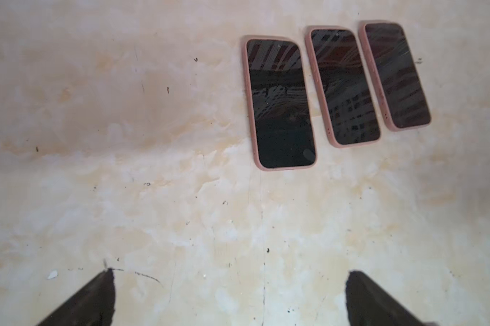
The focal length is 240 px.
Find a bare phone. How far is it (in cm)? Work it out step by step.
Location: (401, 98)
Opposite edges: (378, 21), (410, 128)
Apparent size = sqrt((410 - 378)**2 + (128 - 21)**2) = 112 px
Real size ~ 15.0 cm
Depth = focal length * real size / apparent size = 240 * 15.0 / 112 = 32.1 cm
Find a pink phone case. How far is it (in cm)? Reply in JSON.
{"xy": [253, 36], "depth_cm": 30.2}
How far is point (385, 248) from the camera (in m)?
0.284
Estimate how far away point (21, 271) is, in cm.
19.6
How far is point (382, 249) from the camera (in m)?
0.283
